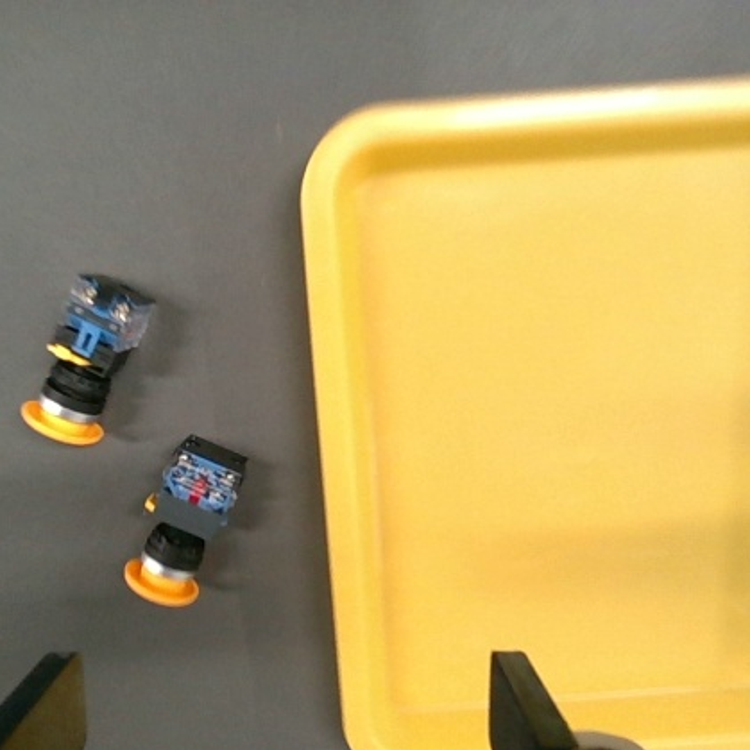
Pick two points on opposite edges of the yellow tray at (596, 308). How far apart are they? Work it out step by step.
Real size ≈ 32.4 cm
Edges: (589, 93), (636, 738)
Size in pixels = sqrt((636 - 589)^2 + (738 - 93)^2) = 647 px
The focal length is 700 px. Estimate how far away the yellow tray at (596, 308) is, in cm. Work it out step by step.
Distance = focal length * real size / size in pixels = 700 * 32.4 / 647 = 35.1 cm
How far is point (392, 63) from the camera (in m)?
0.313
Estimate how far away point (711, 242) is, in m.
0.329
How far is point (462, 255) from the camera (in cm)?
33.1
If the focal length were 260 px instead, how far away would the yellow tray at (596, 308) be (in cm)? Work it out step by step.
Distance = focal length * real size / size in pixels = 260 * 32.4 / 647 = 13.0 cm
